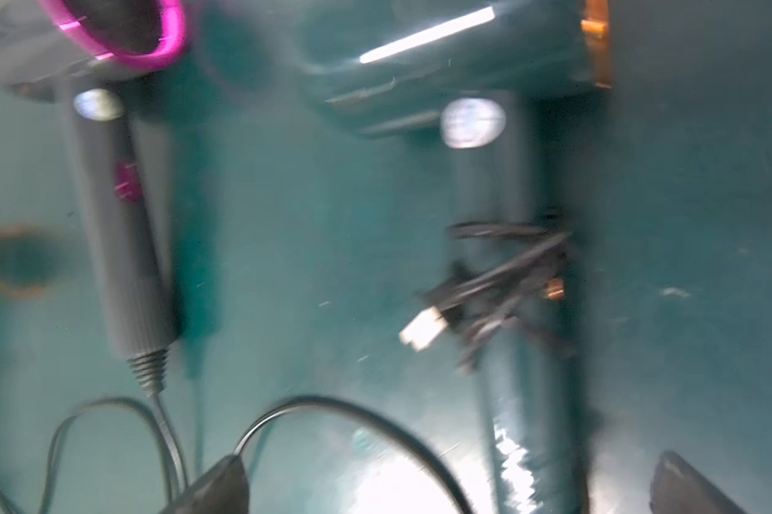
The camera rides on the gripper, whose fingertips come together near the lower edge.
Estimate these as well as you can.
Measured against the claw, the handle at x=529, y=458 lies right.
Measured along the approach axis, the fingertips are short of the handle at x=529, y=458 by 0.042 m.
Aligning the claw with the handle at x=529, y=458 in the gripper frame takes 0.031 m right and 0.047 m down.
